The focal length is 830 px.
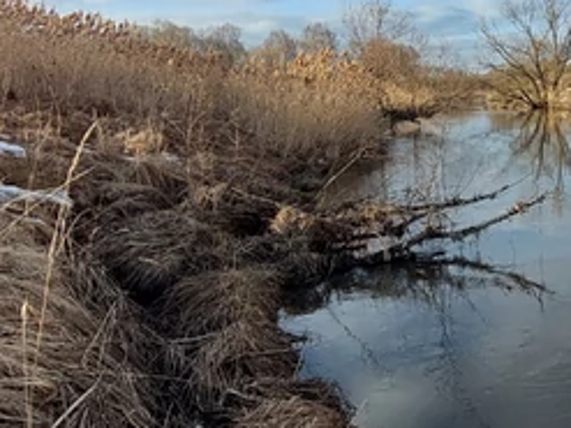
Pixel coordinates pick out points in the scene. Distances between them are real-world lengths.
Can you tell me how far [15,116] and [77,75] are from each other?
3.36 meters

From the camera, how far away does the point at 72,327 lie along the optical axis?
13.7ft

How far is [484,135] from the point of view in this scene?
19114mm

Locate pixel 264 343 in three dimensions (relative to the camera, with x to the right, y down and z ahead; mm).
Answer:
(-82, 708, 4845)

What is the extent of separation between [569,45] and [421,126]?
8974mm

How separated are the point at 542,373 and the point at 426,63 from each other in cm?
2354

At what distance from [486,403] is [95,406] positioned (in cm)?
173

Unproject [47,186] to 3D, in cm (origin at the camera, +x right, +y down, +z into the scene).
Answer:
(-171, -23, 696)

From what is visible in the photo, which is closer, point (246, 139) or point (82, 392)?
point (82, 392)

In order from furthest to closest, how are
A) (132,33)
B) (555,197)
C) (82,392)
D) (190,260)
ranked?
(132,33) > (555,197) > (190,260) > (82,392)

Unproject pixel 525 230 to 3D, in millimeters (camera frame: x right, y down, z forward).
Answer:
(2313, 174, 7832)

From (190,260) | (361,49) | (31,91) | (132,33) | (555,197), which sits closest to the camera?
(190,260)

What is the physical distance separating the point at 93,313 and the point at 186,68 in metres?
10.9

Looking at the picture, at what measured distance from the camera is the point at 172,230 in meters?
6.74

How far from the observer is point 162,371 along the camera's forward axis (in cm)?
446

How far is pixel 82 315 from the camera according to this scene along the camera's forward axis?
14.1 feet

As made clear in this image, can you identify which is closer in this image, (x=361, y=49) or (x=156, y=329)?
(x=156, y=329)

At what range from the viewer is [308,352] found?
5138mm

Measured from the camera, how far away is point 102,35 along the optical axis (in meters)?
14.6

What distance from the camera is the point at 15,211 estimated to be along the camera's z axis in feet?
18.7

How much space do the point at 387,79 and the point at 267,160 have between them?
41.2ft

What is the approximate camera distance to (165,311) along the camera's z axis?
216 inches

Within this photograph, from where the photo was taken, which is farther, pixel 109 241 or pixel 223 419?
pixel 109 241
